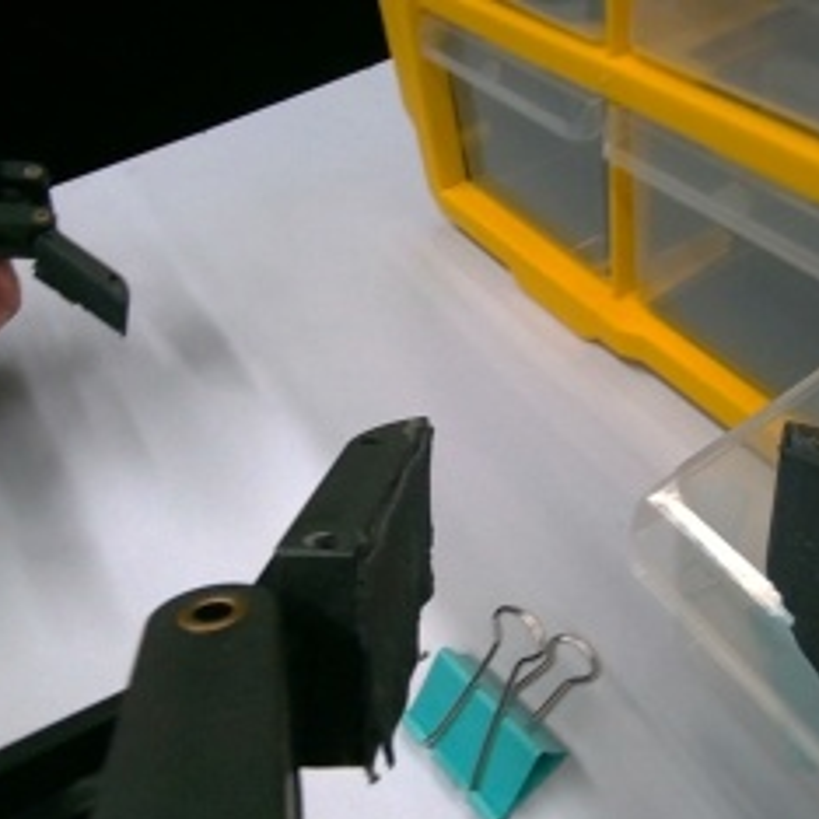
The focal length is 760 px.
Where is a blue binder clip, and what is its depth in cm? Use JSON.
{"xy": [498, 750], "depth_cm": 20.1}
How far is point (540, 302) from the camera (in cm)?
34.4
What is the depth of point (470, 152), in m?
0.36
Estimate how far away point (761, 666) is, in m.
0.13
